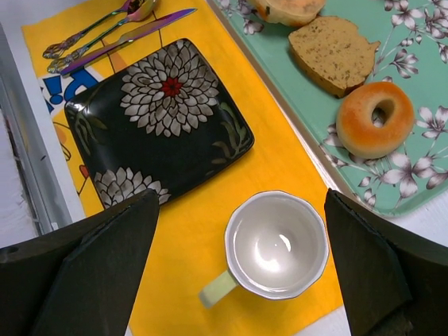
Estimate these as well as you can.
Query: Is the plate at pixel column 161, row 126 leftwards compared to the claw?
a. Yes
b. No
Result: a
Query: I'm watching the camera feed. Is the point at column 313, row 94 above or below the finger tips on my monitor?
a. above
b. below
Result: a
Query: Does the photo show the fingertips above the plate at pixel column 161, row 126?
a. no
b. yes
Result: a
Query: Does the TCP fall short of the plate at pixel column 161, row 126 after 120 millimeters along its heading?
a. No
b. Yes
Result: b
